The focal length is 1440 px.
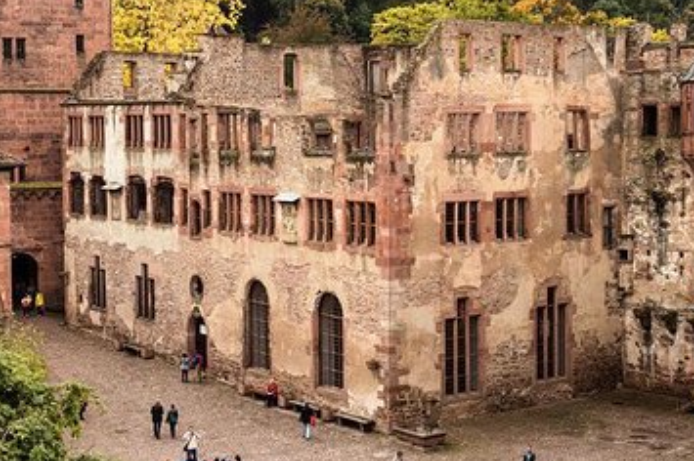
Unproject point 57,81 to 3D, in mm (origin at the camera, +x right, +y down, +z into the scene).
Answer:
(-12599, -6535, 63554)

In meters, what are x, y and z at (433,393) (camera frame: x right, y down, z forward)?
(2.61, 4.94, 43.98)

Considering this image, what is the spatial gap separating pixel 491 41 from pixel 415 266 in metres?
7.74

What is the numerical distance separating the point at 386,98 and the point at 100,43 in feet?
81.6

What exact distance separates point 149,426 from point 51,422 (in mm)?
22465

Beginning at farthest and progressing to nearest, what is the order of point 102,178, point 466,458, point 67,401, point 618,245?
point 102,178 → point 618,245 → point 466,458 → point 67,401

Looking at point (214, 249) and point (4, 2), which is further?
point (4, 2)

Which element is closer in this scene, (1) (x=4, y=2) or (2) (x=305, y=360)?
(2) (x=305, y=360)

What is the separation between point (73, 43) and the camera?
6369cm

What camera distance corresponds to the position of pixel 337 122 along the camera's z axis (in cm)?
4470

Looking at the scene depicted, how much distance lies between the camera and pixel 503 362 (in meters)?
46.1

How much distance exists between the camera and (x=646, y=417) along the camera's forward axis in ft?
152

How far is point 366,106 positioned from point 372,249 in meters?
9.67

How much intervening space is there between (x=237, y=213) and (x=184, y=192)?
3820 mm

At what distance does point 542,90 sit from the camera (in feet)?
154

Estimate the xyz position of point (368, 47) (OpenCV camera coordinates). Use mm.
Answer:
(794, -6783, 53411)

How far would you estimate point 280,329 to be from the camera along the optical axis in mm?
47459

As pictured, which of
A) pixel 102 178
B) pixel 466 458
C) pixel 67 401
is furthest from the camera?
pixel 102 178

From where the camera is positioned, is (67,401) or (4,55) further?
(4,55)

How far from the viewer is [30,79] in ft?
207

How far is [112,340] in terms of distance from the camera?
191 feet

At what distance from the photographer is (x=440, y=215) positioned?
44.0m

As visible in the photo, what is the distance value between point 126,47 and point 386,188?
39099 mm
